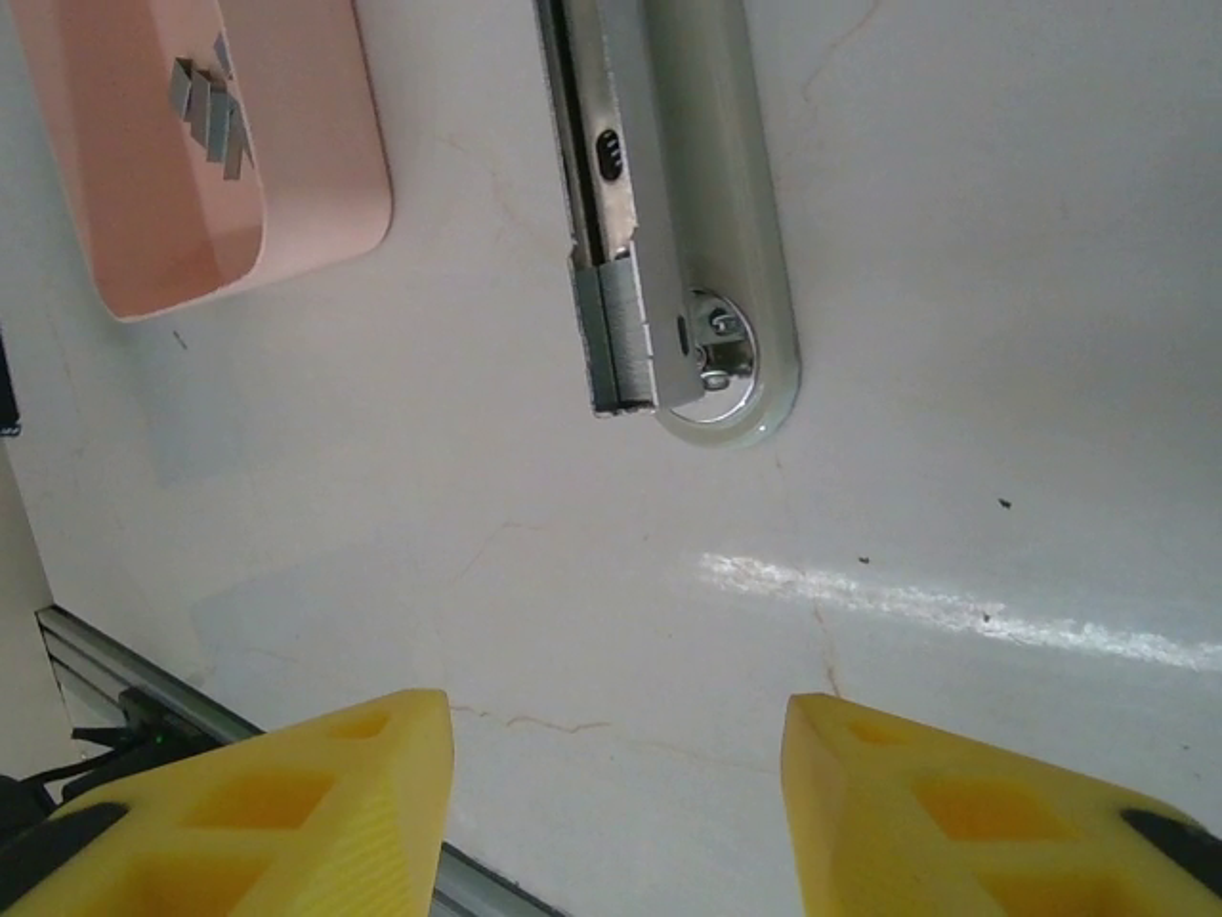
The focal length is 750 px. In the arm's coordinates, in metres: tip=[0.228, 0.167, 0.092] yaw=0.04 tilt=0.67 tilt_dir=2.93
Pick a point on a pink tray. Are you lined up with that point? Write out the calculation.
Pink tray: pixel (172, 234)
Spot straight below the gripper: (857, 528)
Gap right in the picture ≈ -0.259 m
Gap up in the picture ≈ 0.055 m
Picture right, in the arm's axes = (cos(yaw), sin(yaw)) = (cos(0.04), sin(0.04)) = (0.999, 0.040)
Picture up, in the arm's axes = (-sin(yaw), cos(yaw)) = (-0.040, 0.999)
Move = gap right · picture right + gap up · picture up = -0.259 · (0.999, 0.040) + 0.055 · (-0.040, 0.999) = (-0.261, 0.045) m
Target = tip + move = (0.228, 0.167) + (-0.261, 0.045) = (-0.033, 0.212) m
Distance to move = √((-0.261)² + 0.045²) = 0.265 m
Lined up (within 0.02 m)? 0.265 ≥ 0.02, so no
